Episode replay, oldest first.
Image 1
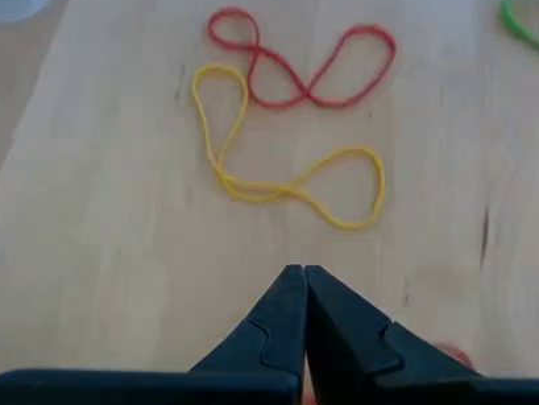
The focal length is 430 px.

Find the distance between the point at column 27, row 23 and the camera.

Approx. 9.0 inches

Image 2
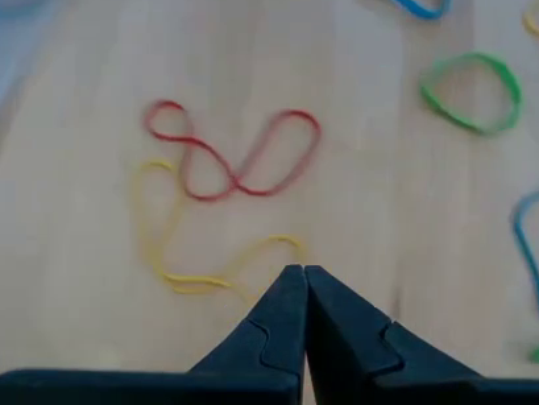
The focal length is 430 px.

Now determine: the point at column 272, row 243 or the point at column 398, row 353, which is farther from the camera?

The point at column 272, row 243

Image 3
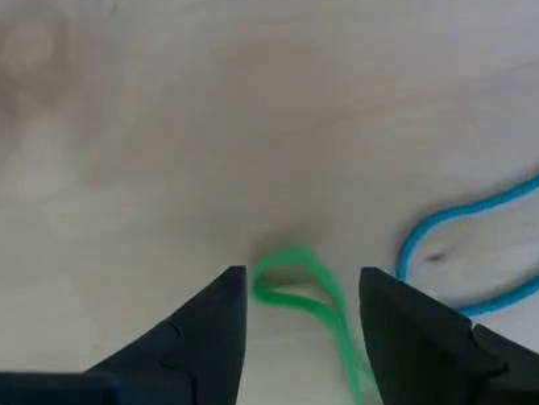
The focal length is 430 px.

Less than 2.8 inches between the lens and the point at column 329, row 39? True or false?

False

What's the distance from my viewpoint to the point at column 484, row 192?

Approx. 4.5 inches

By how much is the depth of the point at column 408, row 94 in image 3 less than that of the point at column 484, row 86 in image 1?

5.3 inches

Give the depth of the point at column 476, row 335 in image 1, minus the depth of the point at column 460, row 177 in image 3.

3.1 inches

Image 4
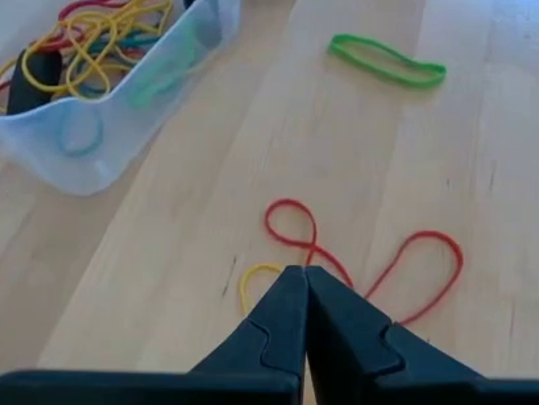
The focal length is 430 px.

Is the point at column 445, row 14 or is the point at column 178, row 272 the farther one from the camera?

The point at column 445, row 14

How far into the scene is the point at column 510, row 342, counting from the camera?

Approx. 8.1 inches

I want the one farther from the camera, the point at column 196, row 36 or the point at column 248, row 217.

The point at column 196, row 36

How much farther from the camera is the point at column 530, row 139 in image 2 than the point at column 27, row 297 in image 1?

3.4 inches

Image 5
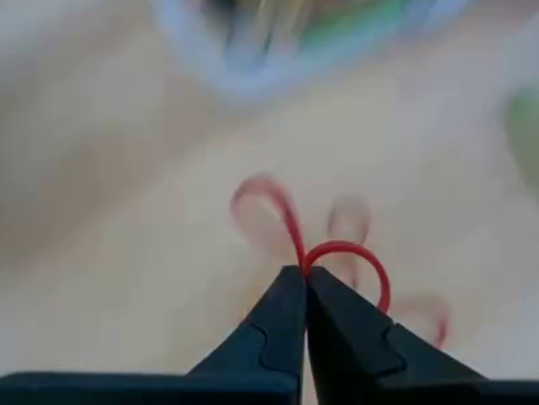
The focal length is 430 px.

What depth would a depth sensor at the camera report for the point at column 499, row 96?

Approx. 11.4 inches

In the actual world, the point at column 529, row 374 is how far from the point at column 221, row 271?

Approx. 8.0 inches

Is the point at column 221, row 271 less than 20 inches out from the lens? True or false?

True

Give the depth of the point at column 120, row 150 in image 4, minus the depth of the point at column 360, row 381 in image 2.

7.6 inches

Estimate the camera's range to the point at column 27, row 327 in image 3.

Approx. 4.9 inches

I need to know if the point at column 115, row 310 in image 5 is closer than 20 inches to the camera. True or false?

True

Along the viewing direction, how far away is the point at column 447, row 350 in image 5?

Approx. 10.7 inches

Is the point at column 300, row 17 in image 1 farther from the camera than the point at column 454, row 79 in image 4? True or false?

False

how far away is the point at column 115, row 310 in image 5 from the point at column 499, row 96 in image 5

Approx. 11.4 inches

